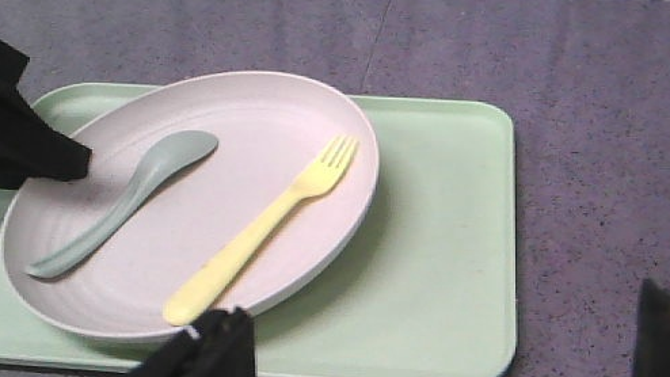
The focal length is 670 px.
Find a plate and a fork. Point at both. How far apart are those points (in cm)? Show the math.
Plate: at (273, 120), depth ≈ 50.4 cm
Fork: at (324, 171), depth ≈ 46.9 cm
Offset across the image ≈ 5.9 cm
Depth offset = 50.4 − 46.9 = 3.5 cm
Total distance = √(offset across the image² + depth offset²) = √(5.9² + 3.5²) = 6.9 cm
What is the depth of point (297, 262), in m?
0.408
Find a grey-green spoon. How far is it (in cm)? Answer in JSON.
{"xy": [182, 149], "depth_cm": 47.6}
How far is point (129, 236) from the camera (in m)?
0.422
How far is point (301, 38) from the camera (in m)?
0.654
